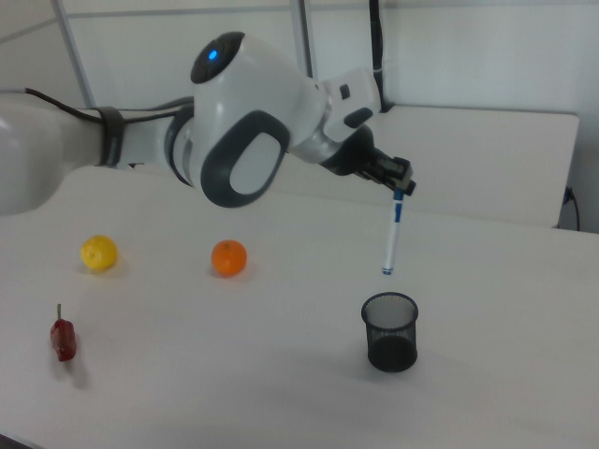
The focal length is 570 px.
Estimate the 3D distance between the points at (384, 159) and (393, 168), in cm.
1.7
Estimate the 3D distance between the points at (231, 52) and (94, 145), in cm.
18.3
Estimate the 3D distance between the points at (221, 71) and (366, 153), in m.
0.223
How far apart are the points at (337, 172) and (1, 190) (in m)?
0.387
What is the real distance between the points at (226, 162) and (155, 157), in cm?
13.1
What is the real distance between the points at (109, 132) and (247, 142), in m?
0.161
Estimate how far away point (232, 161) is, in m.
0.582
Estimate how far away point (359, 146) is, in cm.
69.1
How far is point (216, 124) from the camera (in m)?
0.582
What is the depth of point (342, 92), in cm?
64.8
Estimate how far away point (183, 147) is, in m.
0.620
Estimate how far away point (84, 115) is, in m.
0.596
